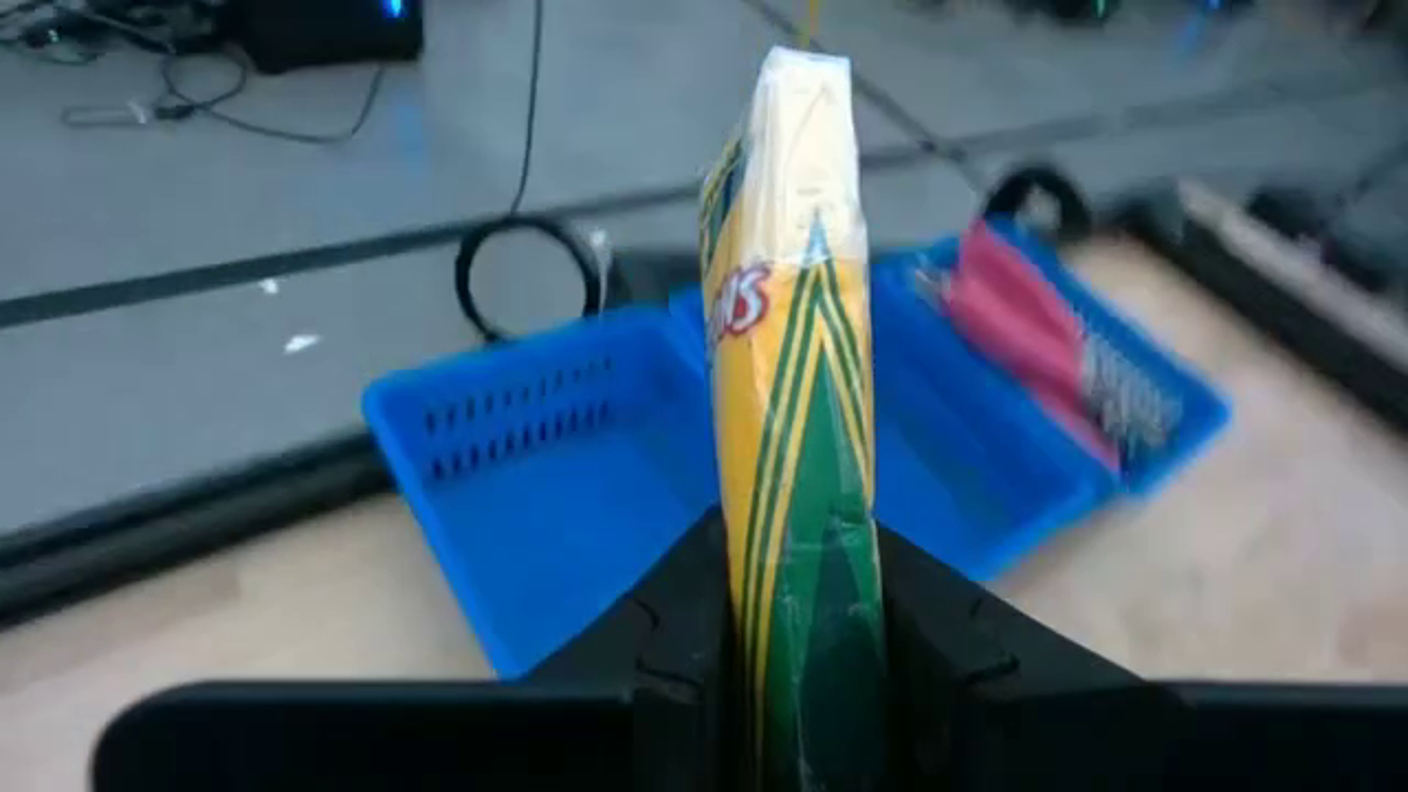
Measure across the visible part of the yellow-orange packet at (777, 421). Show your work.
Actual span: about 1.8 cm
Endpoints: (717, 425), (873, 417)
Apparent span = sqrt((873 - 717)^2 + (425 - 417)^2) = 156 px
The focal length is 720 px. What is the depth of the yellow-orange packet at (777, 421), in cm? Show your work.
Depth = focal length * actual span / apparent span = 720 * 1.8 / 156 = 8.3 cm
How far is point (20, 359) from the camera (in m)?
1.169
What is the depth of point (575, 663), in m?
0.062
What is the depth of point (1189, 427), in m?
0.325
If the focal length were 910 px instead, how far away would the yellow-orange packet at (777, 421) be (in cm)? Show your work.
Depth = focal length * actual span / apparent span = 910 * 1.8 / 156 = 10.5 cm
